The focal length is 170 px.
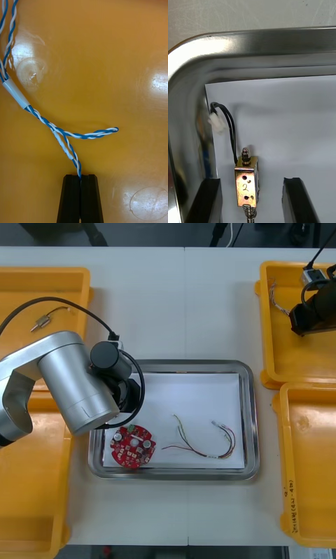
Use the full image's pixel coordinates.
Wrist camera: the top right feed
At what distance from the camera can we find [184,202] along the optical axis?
0.098 meters

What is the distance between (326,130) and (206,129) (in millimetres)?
84

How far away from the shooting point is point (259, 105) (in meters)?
0.113

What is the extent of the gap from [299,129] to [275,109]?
0.073 ft

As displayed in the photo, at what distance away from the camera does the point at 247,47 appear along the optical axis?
0.077m

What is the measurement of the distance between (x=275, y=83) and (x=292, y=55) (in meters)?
0.032

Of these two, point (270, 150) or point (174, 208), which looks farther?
point (270, 150)

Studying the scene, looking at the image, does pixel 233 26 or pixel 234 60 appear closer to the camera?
pixel 234 60

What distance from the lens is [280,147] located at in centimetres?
12.0

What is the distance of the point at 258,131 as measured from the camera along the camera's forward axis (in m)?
0.117

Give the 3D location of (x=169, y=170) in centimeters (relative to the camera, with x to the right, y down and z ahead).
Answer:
(-4.4, 3.2, 9.0)

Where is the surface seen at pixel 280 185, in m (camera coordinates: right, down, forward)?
(0.021, 0.055, 0.126)

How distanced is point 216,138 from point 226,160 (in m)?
0.018

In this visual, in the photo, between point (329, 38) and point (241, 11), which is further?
point (241, 11)

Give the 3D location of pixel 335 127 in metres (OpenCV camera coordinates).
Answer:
(0.060, 0.012, 0.118)

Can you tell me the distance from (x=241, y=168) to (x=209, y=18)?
97mm

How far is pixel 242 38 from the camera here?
76 millimetres

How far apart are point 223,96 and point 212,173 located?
5.5 centimetres

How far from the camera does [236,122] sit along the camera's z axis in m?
0.115

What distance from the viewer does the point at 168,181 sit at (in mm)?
92

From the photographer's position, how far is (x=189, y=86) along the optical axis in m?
0.093
